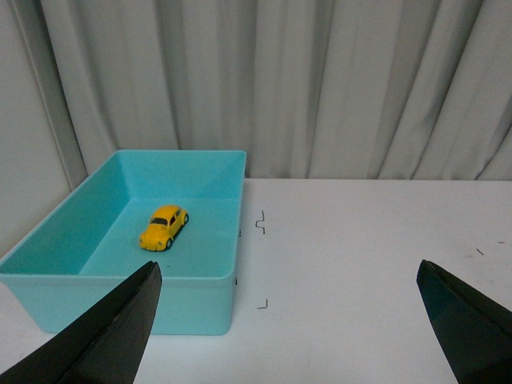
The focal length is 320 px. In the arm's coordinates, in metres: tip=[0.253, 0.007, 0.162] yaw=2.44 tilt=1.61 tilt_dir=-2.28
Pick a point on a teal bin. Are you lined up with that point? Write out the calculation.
Teal bin: pixel (82, 250)
Spot straight below the gripper: below the picture
Gap right in the picture ≈ -0.250 m
Gap up in the picture ≈ 0.286 m
Picture right, in the arm's axes = (cos(yaw), sin(yaw)) = (cos(2.44), sin(2.44)) = (-0.764, 0.645)
Picture up, in the arm's axes = (-sin(yaw), cos(yaw)) = (-0.645, -0.764)
Move = gap right · picture right + gap up · picture up = -0.250 · (-0.764, 0.645) + 0.286 · (-0.645, -0.764) = (0.007, -0.380) m
Target = tip + move = (0.253, 0.007) + (0.007, -0.380) = (0.260, -0.373) m
Distance to move = √(0.007² + (-0.380)²) = 0.380 m
Lined up (within 0.02 m)? 0.380 ≥ 0.02, so no
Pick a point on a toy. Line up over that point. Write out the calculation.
Toy: pixel (168, 220)
Spot straight below the gripper: below the picture
Gap right in the picture ≈ -0.135 m
Gap up in the picture ≈ 0.331 m
Picture right, in the arm's axes = (cos(yaw), sin(yaw)) = (cos(2.44), sin(2.44)) = (-0.764, 0.645)
Picture up, in the arm's axes = (-sin(yaw), cos(yaw)) = (-0.645, -0.764)
Move = gap right · picture right + gap up · picture up = -0.135 · (-0.764, 0.645) + 0.331 · (-0.645, -0.764) = (-0.110, -0.340) m
Target = tip + move = (0.253, 0.007) + (-0.110, -0.340) = (0.143, -0.333) m
Distance to move = √((-0.110)² + (-0.340)²) = 0.357 m
Lined up already (within 0.02 m)? 0.357 ≥ 0.02, so no
